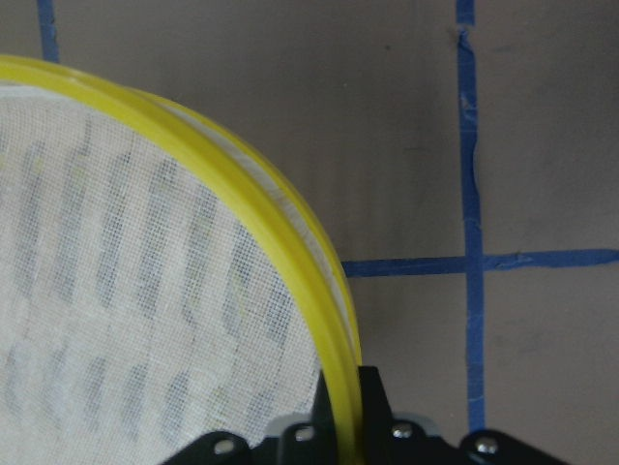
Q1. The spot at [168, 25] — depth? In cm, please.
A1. 26.1 centimetres.

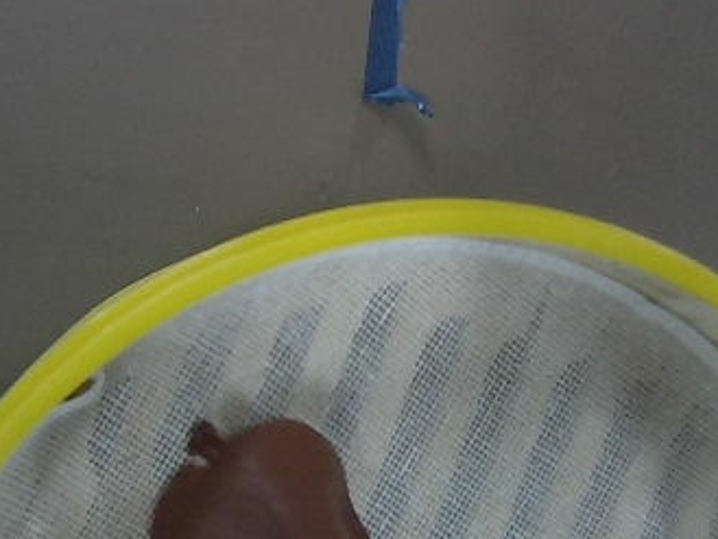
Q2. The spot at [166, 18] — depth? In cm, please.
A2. 29.7 centimetres.

